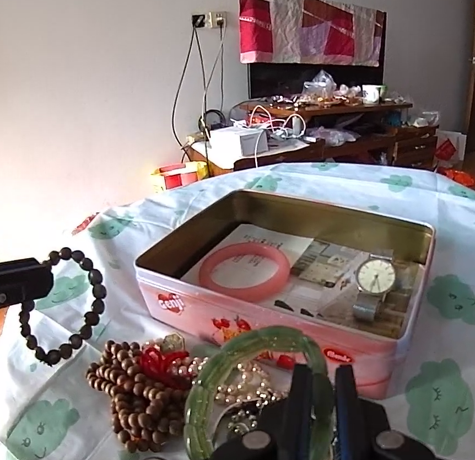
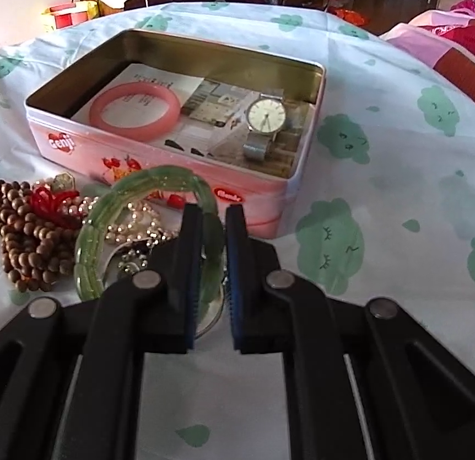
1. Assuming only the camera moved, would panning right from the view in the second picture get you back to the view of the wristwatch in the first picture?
no
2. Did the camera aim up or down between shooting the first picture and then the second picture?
down
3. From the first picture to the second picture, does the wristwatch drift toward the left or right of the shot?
left
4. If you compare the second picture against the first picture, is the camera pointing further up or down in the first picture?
up
